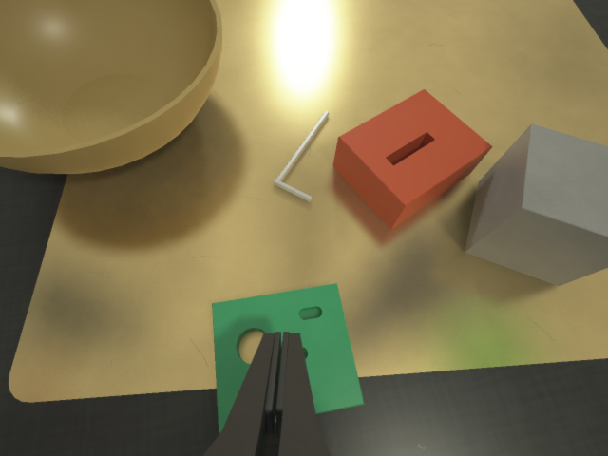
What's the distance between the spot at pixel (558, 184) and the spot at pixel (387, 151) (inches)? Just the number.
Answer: 3.2
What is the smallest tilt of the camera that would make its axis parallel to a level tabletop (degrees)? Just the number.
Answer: 64
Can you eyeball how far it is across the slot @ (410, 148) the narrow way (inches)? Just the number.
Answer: 0.3
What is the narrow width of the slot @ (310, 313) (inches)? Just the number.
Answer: 0.2
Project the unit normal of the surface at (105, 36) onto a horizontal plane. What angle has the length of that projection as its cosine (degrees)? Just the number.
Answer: 45
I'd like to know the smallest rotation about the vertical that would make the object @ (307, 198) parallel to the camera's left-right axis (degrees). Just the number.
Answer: 61
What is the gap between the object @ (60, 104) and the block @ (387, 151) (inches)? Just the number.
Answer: 3.0
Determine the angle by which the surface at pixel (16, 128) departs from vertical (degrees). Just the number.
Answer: 52
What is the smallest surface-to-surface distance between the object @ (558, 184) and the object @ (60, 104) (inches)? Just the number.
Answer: 6.5
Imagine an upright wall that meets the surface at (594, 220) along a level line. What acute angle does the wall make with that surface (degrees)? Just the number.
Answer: 90
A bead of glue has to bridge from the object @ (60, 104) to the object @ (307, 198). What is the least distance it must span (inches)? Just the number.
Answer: 2.3
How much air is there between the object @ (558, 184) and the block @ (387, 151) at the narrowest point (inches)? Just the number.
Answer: 0.3
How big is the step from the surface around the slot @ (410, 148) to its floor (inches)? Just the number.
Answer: 0.5
